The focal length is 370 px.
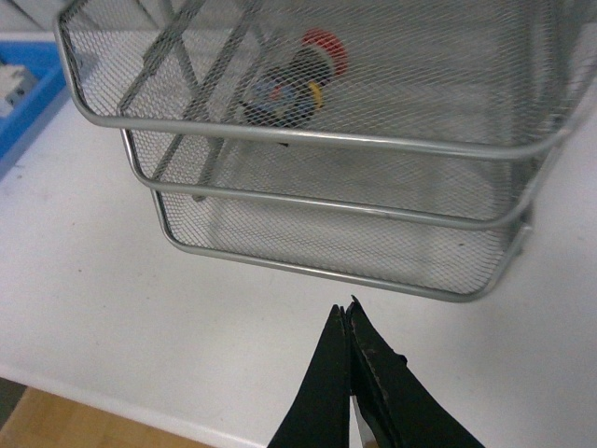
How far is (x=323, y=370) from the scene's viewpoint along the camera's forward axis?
7.5 cm

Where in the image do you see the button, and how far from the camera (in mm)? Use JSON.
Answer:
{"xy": [300, 73], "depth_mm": 217}

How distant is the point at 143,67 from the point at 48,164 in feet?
0.944

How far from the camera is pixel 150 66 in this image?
0.761 ft

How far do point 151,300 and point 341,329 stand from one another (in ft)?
0.889

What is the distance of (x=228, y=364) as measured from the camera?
28.0 cm

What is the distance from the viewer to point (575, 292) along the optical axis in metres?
0.263

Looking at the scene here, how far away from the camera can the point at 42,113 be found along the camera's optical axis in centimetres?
49.0

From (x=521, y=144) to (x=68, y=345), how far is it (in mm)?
354

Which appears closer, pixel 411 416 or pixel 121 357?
pixel 411 416

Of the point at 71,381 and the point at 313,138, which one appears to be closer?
the point at 313,138

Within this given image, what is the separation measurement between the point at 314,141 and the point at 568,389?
0.741 feet

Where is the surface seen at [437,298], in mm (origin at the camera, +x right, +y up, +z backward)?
(103, -52, -274)

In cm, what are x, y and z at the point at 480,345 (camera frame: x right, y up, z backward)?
(12.6, -8.1, -25.6)

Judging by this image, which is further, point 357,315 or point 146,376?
point 146,376

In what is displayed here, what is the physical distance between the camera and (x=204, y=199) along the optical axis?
35.5 cm

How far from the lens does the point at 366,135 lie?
0.169 metres

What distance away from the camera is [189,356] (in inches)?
11.34
